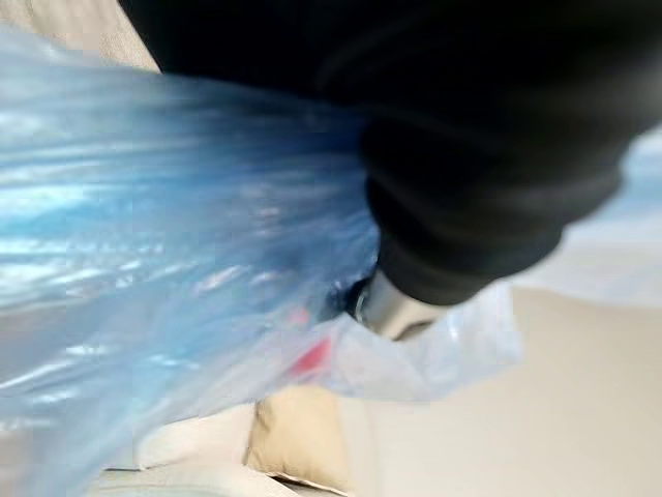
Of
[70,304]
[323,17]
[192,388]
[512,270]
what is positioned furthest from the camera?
[192,388]

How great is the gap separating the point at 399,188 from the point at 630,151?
0.04 meters

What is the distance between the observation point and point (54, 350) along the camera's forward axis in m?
0.11

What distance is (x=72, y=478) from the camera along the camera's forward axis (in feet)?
0.49

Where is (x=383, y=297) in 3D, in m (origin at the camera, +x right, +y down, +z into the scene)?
(0.014, 0.009, 0.099)

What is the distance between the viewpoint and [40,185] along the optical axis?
0.09 metres

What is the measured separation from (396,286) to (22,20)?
1.15 m

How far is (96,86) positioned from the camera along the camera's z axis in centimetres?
8.9

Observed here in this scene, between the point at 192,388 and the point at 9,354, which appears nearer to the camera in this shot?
the point at 9,354

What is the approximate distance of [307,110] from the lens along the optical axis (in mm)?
96

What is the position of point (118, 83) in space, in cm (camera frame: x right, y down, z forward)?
(-6.1, -5.1, 9.0)

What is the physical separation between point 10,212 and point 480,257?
12.1 cm

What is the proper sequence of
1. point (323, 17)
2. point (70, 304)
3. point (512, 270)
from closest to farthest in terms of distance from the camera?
point (323, 17) < point (512, 270) < point (70, 304)

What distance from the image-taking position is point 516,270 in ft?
0.25

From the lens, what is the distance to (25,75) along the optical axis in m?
0.09

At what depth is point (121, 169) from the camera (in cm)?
9.1

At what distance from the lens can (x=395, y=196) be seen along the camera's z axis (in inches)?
2.71

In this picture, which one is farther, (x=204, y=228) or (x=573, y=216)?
(x=204, y=228)

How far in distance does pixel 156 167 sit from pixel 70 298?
50 mm

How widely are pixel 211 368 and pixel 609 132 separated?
0.14 m

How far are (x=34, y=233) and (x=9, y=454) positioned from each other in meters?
0.11

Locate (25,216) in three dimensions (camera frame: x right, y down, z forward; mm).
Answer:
(-86, -14, 88)

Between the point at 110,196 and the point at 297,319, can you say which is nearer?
the point at 110,196
